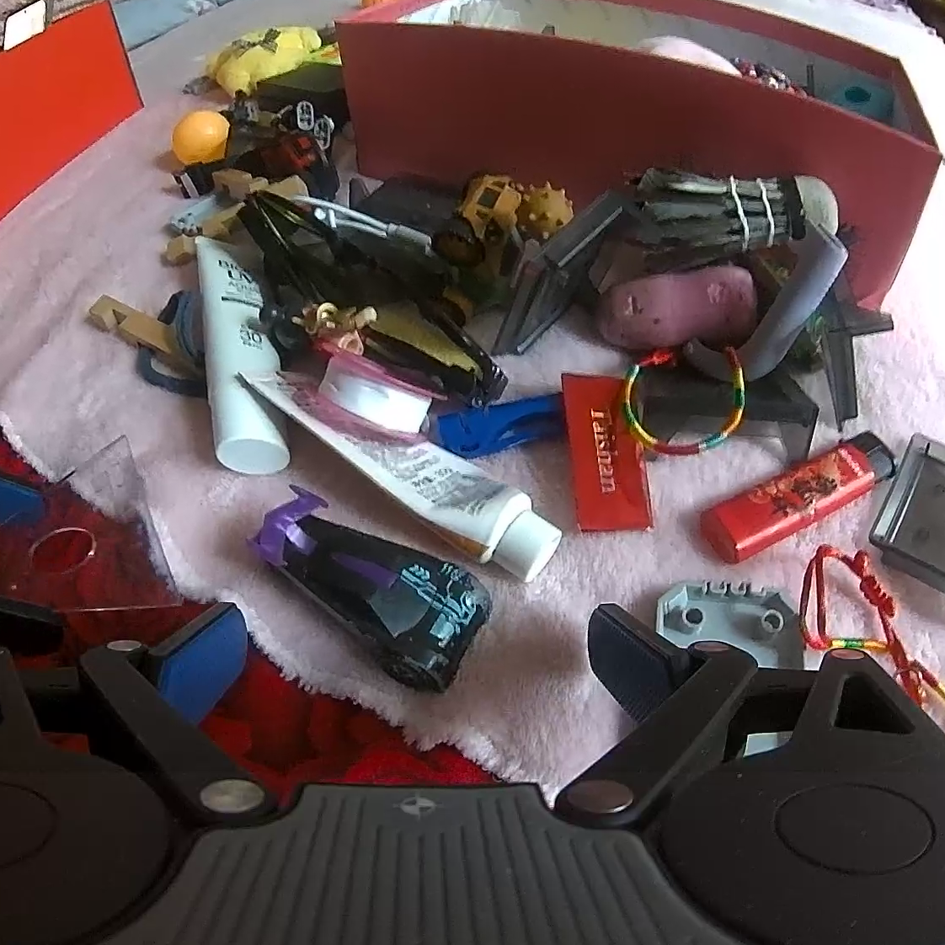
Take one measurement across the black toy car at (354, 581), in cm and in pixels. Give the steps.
True span ≈ 6.4 cm
Edges: (260, 530), (470, 646)
Span in pixels = √((470 − 260)² + (646 − 530)²) = 240 px
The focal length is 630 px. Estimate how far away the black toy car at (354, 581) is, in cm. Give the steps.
Depth = focal length × true span ÷ span in pixels = 630 × 6.4 ÷ 240 = 16.8 cm
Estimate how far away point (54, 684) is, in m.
0.079
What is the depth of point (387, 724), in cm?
15.5
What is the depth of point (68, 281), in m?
0.294
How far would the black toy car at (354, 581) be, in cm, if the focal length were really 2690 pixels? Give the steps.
Depth = focal length × true span ÷ span in pixels = 2690 × 6.4 ÷ 240 = 71.7 cm
